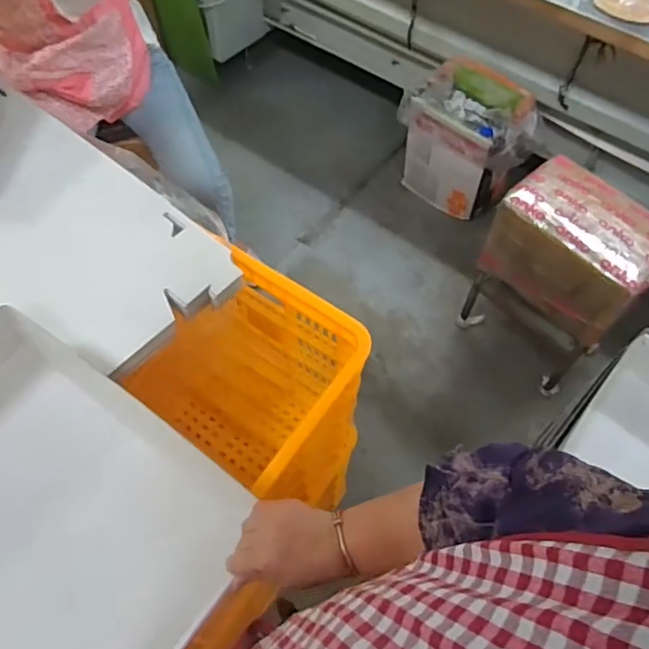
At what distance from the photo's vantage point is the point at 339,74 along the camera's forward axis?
6.991ft

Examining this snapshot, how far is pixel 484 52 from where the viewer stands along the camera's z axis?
1.65 metres

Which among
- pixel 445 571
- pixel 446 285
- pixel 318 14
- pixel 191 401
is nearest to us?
pixel 445 571

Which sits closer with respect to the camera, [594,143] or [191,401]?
[191,401]

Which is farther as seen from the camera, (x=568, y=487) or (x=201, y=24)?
(x=201, y=24)

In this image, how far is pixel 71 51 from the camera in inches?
49.35

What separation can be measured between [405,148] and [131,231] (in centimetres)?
130.0

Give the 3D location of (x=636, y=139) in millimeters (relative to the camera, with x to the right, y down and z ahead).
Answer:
(904, -538, 1590)

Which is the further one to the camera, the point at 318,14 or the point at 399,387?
the point at 318,14

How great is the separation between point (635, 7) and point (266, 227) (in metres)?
1.17

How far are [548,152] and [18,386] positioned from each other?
1.63 m

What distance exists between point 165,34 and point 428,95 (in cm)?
107.4

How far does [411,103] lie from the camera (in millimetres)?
1694

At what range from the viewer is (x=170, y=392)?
43.35 inches

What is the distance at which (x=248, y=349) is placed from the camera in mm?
1142

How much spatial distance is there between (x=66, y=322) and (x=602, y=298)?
3.384 ft

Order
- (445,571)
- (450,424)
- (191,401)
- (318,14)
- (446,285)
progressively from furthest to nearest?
(318,14), (446,285), (450,424), (191,401), (445,571)

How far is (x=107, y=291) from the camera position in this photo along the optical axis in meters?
0.76

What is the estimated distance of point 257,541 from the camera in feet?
1.74

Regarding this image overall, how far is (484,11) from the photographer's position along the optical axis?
1.58 meters

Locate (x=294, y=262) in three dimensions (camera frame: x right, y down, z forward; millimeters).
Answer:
(-94, -196, 1782)

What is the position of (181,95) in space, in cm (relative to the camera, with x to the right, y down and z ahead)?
(-34.5, -55.2, 136.0)

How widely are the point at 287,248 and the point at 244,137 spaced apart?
55.3 cm
